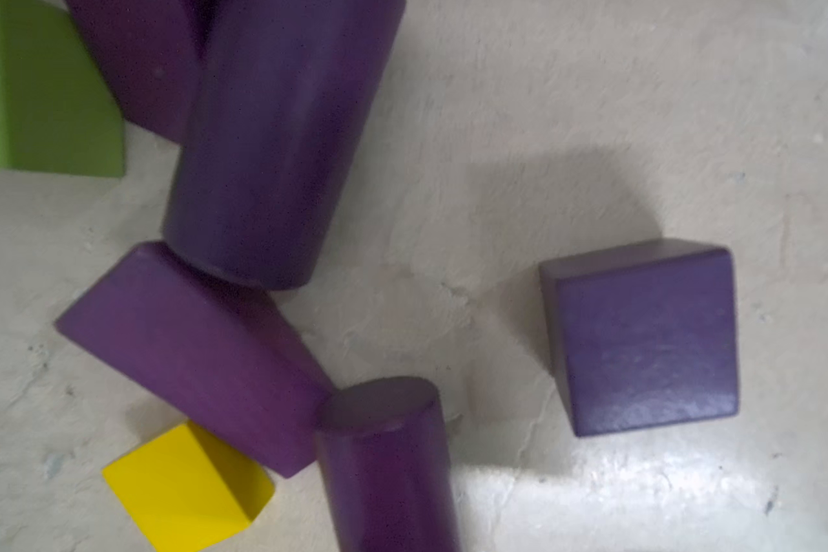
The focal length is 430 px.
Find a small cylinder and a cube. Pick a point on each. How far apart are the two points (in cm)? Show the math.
Small cylinder: at (381, 442), depth ≈ 8.9 cm
Cube: at (192, 490), depth ≈ 11.0 cm
Offset in the image plane ≈ 5.5 cm
Depth offset = 11.0 - 8.9 = 2.1 cm
Straight-line distance = sqrt(offset in the image plane^2 + depth offset^2) = sqrt(5.5^2 + 2.1^2) = 5.9 cm
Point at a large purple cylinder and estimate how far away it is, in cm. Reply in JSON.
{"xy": [308, 13], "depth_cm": 7.1}
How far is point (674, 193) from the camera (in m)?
0.100
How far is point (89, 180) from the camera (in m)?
0.108
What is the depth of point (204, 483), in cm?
10.9
